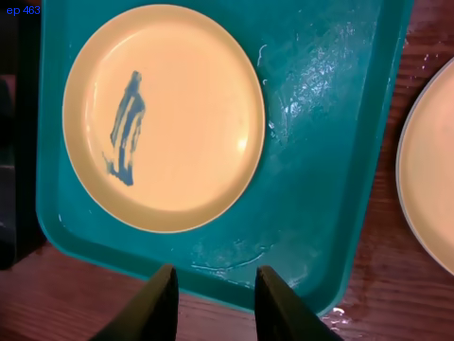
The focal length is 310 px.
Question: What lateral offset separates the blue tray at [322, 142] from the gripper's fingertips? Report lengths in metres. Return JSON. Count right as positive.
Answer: {"right_m": 0.081}

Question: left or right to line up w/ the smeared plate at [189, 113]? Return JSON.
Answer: {"result": "left"}

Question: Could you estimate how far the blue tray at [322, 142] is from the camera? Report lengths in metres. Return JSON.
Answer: {"result_m": 0.234}

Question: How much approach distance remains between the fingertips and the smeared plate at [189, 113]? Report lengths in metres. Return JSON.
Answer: {"result_m": 0.185}

